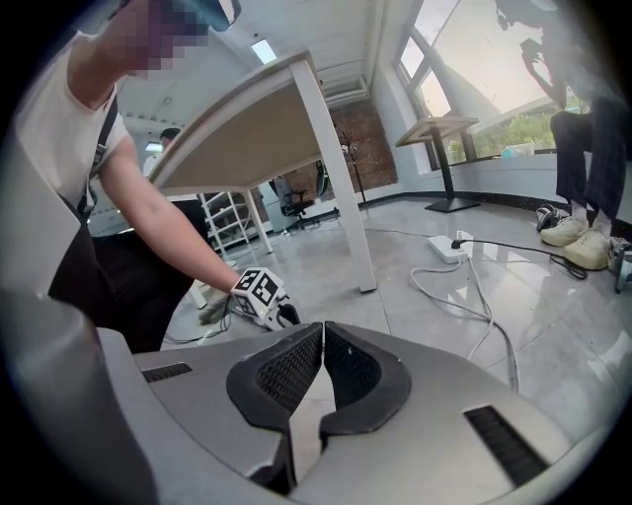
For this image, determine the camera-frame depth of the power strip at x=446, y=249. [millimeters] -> 416
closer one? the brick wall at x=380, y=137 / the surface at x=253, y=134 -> surface at x=253, y=134
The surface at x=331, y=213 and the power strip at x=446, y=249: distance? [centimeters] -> 308.8
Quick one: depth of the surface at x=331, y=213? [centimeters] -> 337.5
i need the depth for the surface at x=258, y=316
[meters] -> 0.270
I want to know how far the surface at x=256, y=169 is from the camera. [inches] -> 33.2
